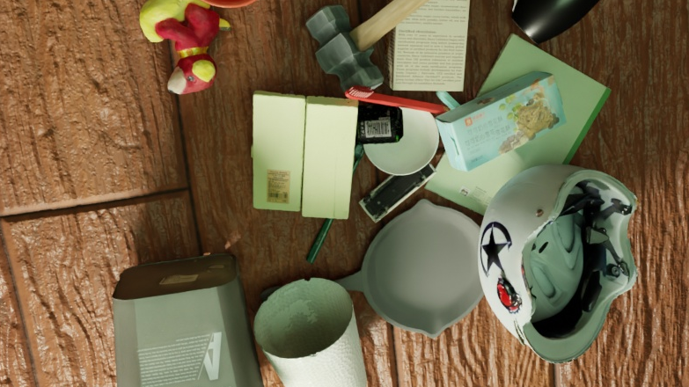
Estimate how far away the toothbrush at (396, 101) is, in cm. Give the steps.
Edge pixels: (345, 90), (443, 112)
Physical size across the line of sight ≈ 13.2 cm
Size in pixels = sqrt((443 - 345)^2 + (112 - 90)^2) = 100 px
Focal length ≈ 810 px
Depth = focal length * physical size / size in pixels = 810 * 13.2 / 100 = 106.9 cm
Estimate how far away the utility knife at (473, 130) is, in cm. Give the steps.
Edge pixels: (440, 140), (523, 101)
Physical size across the line of sight ≈ 12.8 cm
Size in pixels = sqrt((523 - 440)^2 + (140 - 101)^2) = 92 px
Depth = focal length * physical size / size in pixels = 810 * 12.8 / 92 = 112.7 cm
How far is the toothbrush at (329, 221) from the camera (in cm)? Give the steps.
Edge pixels: (362, 145), (309, 263)
Physical size across the line of sight ≈ 18.0 cm
Size in pixels = sqrt((362 - 309)^2 + (263 - 145)^2) = 129 px
Depth = focal length * physical size / size in pixels = 810 * 18.0 / 129 = 113.0 cm
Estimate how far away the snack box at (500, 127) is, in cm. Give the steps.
Edge pixels: (443, 146), (559, 92)
Physical size across the line of sight ≈ 17.4 cm
Size in pixels = sqrt((559 - 443)^2 + (146 - 92)^2) = 128 px
Depth = focal length * physical size / size in pixels = 810 * 17.4 / 128 = 110.1 cm
